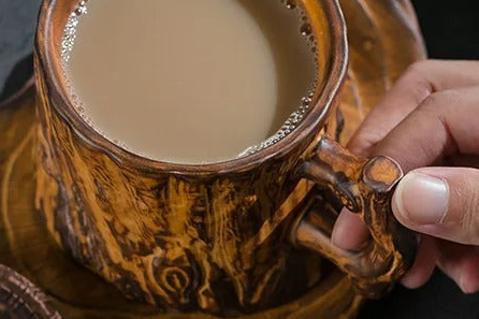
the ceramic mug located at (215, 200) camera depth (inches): 19.5
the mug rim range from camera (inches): 19.0
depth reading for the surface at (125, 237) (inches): 20.7
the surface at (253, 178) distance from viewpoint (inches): 19.2
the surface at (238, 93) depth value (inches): 20.7
